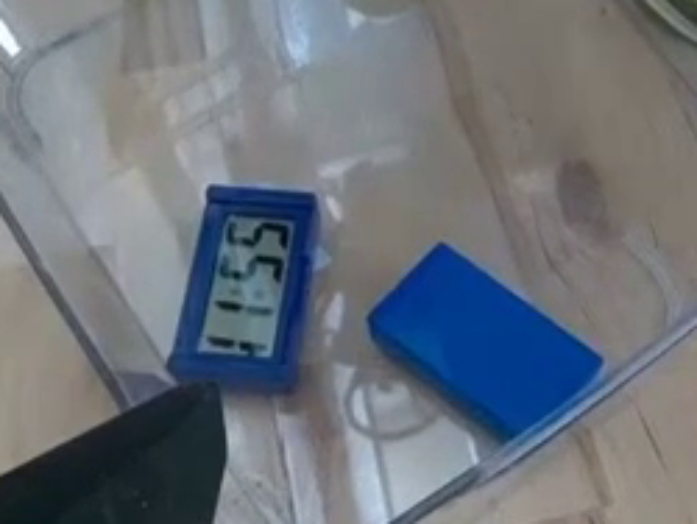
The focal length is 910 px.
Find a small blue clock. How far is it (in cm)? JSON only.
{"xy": [243, 280], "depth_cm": 27.0}
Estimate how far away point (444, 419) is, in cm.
26.9
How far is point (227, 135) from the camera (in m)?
0.315
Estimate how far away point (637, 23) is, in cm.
34.5
